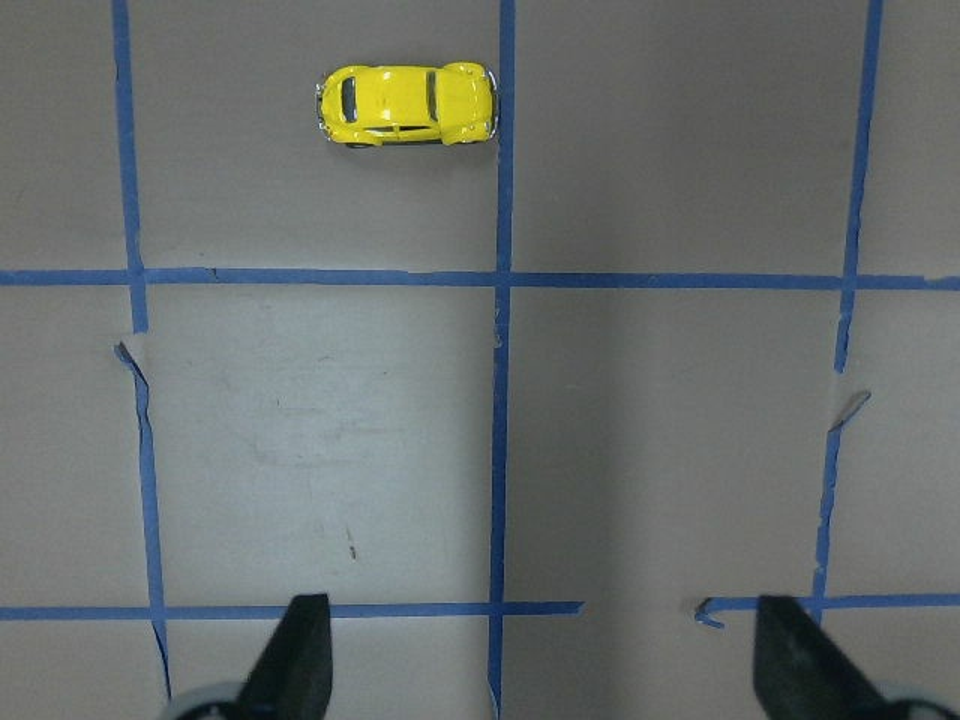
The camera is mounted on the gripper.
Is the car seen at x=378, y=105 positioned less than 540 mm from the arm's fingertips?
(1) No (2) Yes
2
